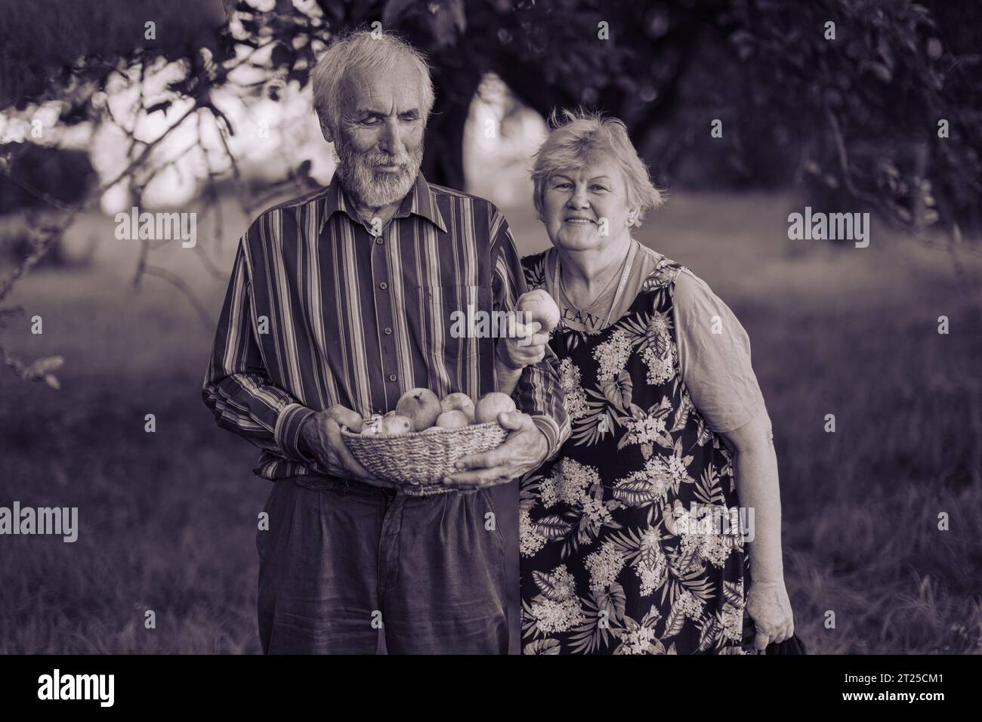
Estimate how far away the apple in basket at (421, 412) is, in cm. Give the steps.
Edges: (403, 393), (435, 424)
True size ≈ 10.3 cm
Size in pixels = √((435 − 403)² + (424 − 393)²) = 45 px
Focal length ≈ 1000 px
Distance from the camera = focal length × true size / size in pixels = 1000 × 10.3 / 45 = 228.9 cm
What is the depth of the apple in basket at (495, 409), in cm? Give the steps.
Edges: (475, 407), (516, 407)
True size ≈ 9.7 cm
Size in pixels = 516 − 475 = 41 px
Distance from the camera = focal length × true size / size in pixels = 1000 × 9.7 / 41 = 236.6 cm
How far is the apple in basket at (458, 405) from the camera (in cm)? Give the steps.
Edges: (440, 401), (475, 418)
True size ≈ 9.0 cm
Size in pixels = √((475 − 440)² + (418 − 401)²) = 39 px
Distance from the camera = focal length × true size / size in pixels = 1000 × 9.0 / 39 = 230.8 cm
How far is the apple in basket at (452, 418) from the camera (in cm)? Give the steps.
Edges: (435, 424), (469, 420)
True size ≈ 7.9 cm
Size in pixels = √((469 − 435)² + (424 − 420)²) = 34 px
Distance from the camera = focal length × true size / size in pixels = 1000 × 7.9 / 34 = 232.4 cm
